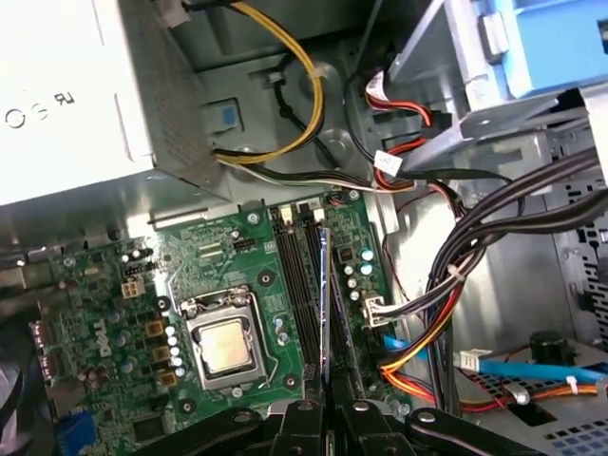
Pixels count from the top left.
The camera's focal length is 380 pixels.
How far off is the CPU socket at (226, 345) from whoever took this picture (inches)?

10.2 in.

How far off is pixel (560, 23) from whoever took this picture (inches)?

4.6 in.

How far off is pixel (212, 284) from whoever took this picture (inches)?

10.4 in.

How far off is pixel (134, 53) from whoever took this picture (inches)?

5.0 in.

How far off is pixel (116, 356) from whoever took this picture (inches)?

10.4 in.

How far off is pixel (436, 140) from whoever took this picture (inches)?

6.1 in.

